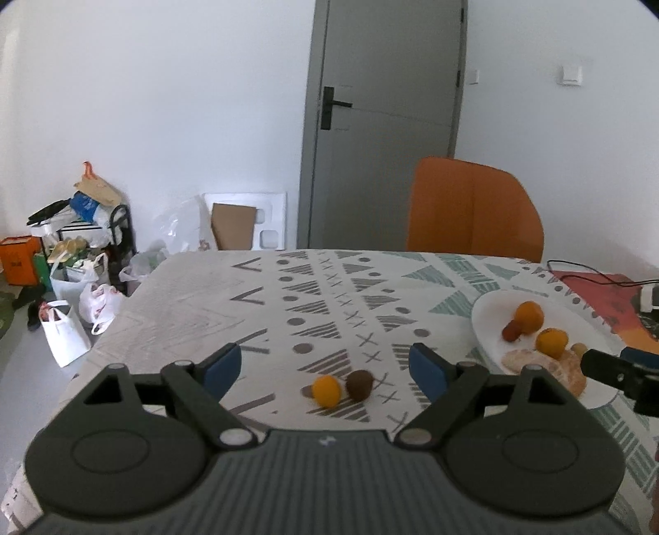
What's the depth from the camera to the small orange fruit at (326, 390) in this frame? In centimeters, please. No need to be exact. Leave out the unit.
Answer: 23
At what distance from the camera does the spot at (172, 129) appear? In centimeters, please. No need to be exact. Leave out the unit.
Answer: 136
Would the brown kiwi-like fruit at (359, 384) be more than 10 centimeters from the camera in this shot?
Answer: Yes.
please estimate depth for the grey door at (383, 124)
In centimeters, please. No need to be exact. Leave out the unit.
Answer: 151
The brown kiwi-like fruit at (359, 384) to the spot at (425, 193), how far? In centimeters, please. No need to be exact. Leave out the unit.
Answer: 59
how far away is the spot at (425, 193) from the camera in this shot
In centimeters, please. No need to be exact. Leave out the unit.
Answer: 70
